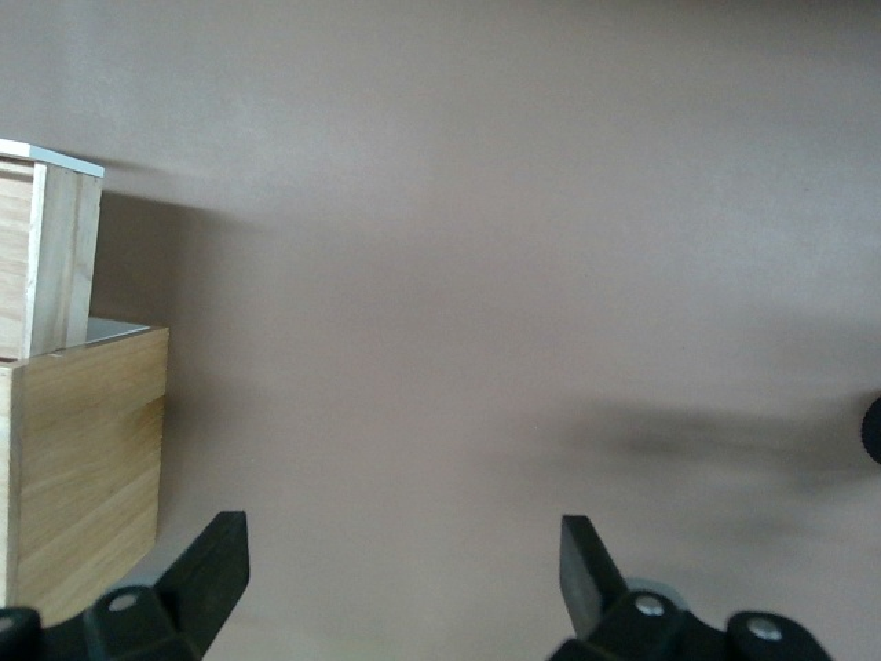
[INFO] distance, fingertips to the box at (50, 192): 39cm
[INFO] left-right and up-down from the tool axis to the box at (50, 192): left 28cm and up 14cm
